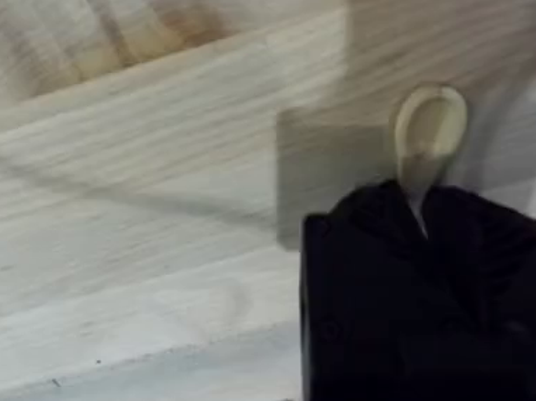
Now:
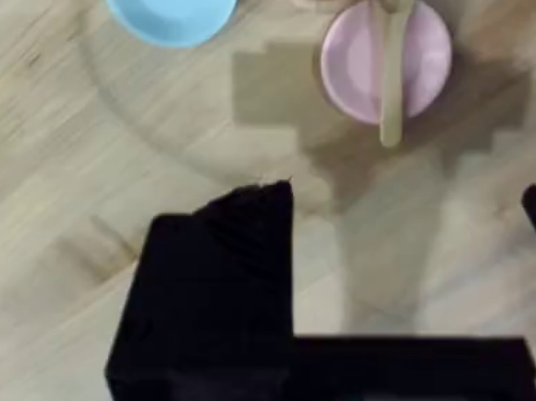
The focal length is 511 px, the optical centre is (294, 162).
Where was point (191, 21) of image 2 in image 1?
out of view
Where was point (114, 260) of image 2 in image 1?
[81, 49]
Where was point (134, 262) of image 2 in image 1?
[119, 70]
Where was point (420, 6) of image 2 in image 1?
out of view
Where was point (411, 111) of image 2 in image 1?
out of view
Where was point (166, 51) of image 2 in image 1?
out of view
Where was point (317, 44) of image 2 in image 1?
out of view
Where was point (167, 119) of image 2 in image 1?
out of view
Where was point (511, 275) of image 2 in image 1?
out of view
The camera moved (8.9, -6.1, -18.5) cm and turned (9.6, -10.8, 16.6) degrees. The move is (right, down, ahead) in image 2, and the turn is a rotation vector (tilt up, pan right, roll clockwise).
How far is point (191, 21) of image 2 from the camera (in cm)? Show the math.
Match in image 1: out of view, so can't triangulate
Depth by eye ≈ 30.8 cm
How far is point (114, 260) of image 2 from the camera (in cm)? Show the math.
Match in image 1: (81, 49)
Lens distortion: small
With the camera's turn undone = (81, 49) rotated by (-9.6, 10.8, -16.6) degrees = (179, 187)
Shift in y = 187 - 260 = -73 px
Pixels from centre = 187 - 162 = 25 px
Depth = (focal length * move down - pixels from centre * move ahead) / shift = (511 * (-6.1) - 25 * (-18.5)) / (-73) = (-3117.1 - (-462.5)) / (-73) = -2654.6 / (-73) = 36.4 cm
